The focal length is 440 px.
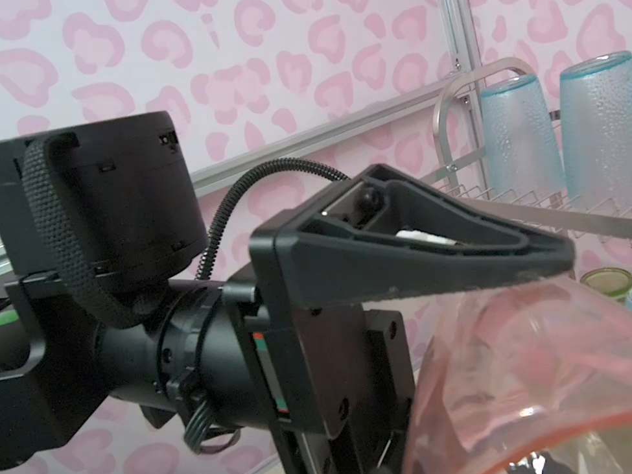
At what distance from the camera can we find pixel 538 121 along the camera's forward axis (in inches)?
16.05

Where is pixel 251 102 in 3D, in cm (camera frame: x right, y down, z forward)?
(-8.6, -18.0, 65.8)

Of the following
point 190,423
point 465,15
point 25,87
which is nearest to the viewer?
point 190,423

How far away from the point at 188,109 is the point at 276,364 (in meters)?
0.557

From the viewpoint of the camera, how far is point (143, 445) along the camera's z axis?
690 millimetres

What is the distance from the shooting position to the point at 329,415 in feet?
0.469

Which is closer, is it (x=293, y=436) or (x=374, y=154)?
(x=293, y=436)

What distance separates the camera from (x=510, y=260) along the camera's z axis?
109 mm

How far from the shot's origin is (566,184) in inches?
15.08

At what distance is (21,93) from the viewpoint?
58.8 cm

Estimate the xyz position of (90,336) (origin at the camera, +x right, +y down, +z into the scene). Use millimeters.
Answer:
(-96, 41, 213)

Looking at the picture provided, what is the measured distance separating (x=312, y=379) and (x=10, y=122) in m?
0.593

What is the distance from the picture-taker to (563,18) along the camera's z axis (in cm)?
53.8

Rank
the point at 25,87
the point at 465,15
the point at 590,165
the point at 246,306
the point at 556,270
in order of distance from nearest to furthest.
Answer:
the point at 556,270
the point at 246,306
the point at 590,165
the point at 25,87
the point at 465,15

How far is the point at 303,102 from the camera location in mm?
678

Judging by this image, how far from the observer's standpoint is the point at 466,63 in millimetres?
708

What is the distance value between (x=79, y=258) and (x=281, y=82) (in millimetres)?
539

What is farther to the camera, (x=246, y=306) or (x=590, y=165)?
(x=590, y=165)

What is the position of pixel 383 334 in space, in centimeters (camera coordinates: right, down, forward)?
(2.9, 3.8, 17.9)

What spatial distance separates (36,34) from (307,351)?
0.601 meters

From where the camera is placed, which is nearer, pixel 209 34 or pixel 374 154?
pixel 209 34

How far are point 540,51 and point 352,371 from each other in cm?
60.9

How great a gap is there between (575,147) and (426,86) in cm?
39.1
